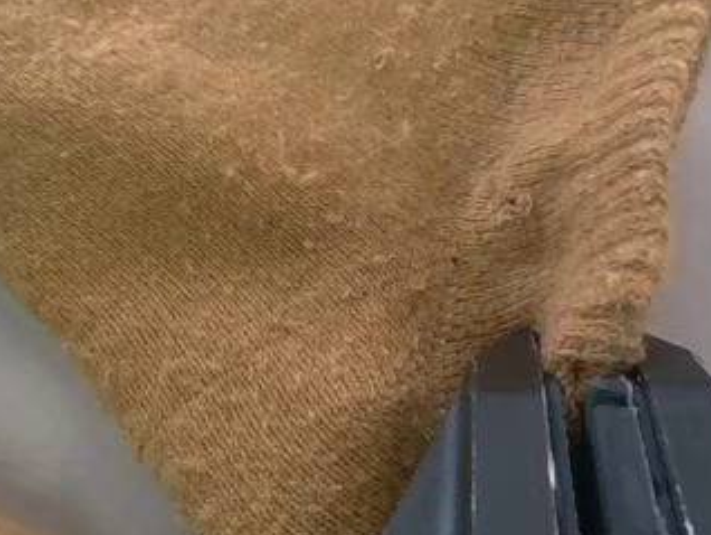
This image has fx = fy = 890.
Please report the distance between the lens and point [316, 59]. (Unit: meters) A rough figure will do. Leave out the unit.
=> 0.12
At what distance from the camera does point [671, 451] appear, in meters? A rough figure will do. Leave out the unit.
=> 0.07
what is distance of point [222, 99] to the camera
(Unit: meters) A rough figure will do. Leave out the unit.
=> 0.11
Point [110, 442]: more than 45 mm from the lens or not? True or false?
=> true
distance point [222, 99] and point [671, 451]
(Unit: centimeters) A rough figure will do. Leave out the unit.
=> 7
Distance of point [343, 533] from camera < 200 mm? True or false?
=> true
